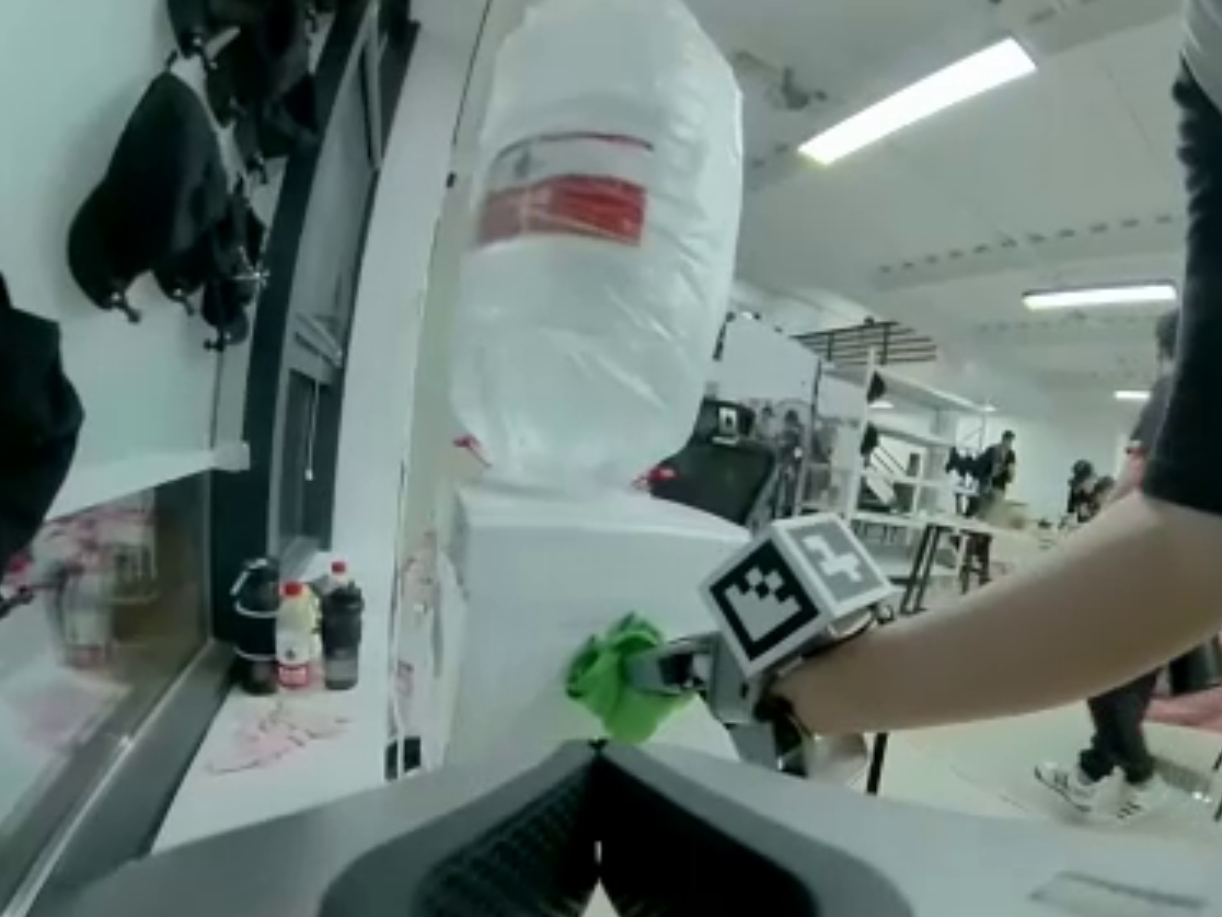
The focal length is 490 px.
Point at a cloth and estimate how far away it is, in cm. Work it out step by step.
Location: (632, 711)
Endpoints: (591, 641), (666, 715)
Apparent size = √((666 - 591)² + (715 - 641)²) = 105 px
Real size ≈ 8.2 cm
Depth = focal length · real size / apparent size = 490 · 8.2 / 105 = 38.3 cm
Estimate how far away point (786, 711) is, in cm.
26.6
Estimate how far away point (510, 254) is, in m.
0.38
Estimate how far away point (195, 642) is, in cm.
78.6
